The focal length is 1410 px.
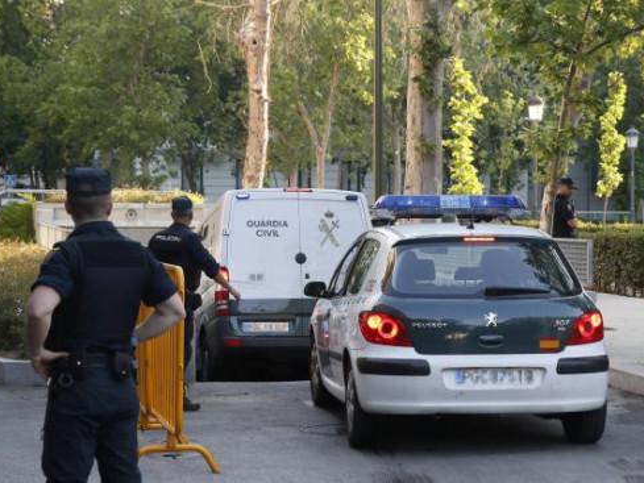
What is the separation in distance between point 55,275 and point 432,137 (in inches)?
808

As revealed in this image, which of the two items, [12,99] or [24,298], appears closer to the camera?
[24,298]

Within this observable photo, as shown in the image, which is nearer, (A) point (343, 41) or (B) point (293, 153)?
(A) point (343, 41)

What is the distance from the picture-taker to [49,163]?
62.7 meters

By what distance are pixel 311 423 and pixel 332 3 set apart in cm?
2874

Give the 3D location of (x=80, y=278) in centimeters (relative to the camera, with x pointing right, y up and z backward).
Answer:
(-92, -14, -538)

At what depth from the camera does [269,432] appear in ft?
33.0

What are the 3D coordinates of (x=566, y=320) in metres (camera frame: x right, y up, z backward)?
(1.57, -0.51, -9.09)

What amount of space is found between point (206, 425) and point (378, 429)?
1662 millimetres

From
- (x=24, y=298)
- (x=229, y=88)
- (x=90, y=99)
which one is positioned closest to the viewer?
(x=24, y=298)

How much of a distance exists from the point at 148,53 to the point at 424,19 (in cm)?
3287

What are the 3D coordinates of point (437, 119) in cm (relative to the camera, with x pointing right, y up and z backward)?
(209, 222, -2559)

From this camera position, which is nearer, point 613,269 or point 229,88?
point 613,269

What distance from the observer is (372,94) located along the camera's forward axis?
188 ft

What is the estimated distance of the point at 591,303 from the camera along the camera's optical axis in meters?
9.40

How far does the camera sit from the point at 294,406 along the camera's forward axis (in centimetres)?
1150

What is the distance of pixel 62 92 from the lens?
175 ft

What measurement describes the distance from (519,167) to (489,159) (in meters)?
7.51

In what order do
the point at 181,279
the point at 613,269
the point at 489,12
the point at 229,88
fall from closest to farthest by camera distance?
the point at 181,279
the point at 613,269
the point at 489,12
the point at 229,88

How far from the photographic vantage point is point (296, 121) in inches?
2569

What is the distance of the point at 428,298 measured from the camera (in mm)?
9066

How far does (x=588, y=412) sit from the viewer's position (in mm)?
9343

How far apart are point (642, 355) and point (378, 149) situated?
1004 cm
